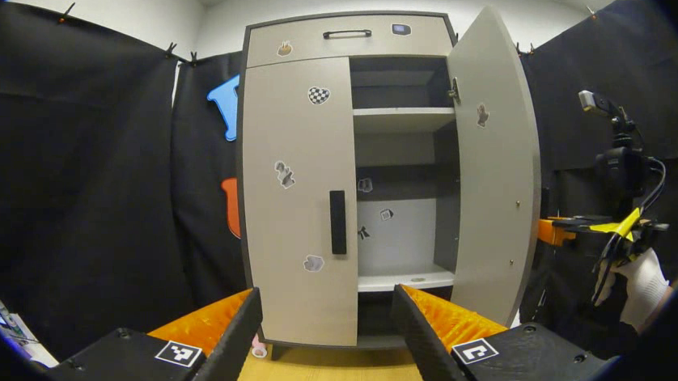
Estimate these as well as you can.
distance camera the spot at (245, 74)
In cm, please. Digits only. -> 52.3
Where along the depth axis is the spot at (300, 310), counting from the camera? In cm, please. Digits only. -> 55.8
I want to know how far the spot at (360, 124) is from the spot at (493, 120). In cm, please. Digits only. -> 33.6
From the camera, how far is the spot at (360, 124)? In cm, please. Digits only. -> 61.9
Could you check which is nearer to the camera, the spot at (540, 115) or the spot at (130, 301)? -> spot at (130, 301)
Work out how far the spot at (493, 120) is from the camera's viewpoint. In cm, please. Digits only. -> 35.8
